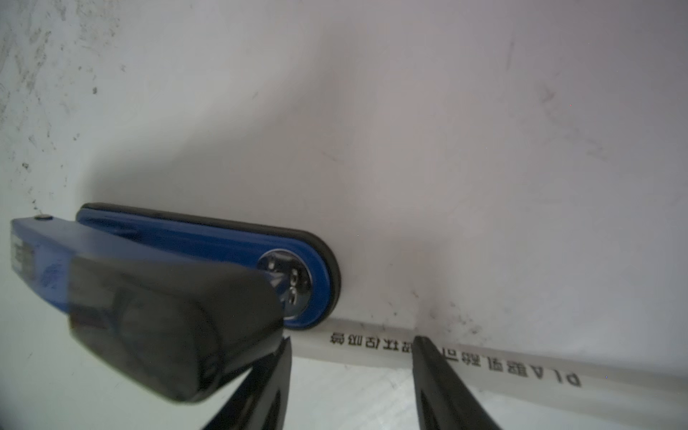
**Question:** What is the depth value of the point at [499, 111]?
Options: 5.4 inches | 3.3 inches
**Answer:** 3.3 inches

**Question:** Work out which of the point at [526, 312] and the point at [234, 252] is closer to the camera.
Options: the point at [234, 252] | the point at [526, 312]
**Answer:** the point at [526, 312]

**Question:** Depth estimate for the point at [550, 172], please.
Options: 2.1 inches | 4.9 inches | 3.2 inches
**Answer:** 3.2 inches

**Question:** depth from camera for the point at [457, 233]
Options: 3.6 inches | 0.9 inches | 7.0 inches | 1.8 inches
**Answer:** 3.6 inches

